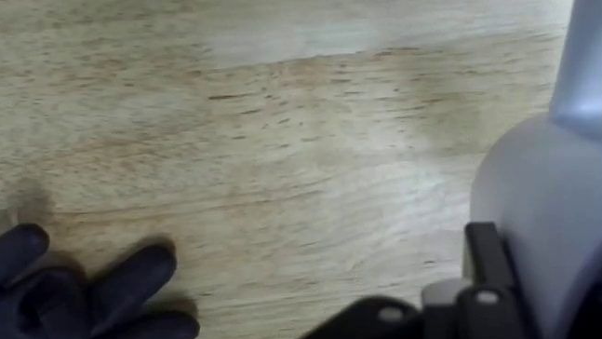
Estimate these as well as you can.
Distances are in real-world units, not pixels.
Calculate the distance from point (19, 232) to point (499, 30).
0.222 metres
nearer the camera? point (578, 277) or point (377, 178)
point (578, 277)
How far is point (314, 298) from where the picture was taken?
0.328 metres
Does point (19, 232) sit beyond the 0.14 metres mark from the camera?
yes
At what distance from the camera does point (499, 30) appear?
0.289 metres
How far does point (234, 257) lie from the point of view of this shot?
0.327 metres
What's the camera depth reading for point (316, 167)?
0.312 metres
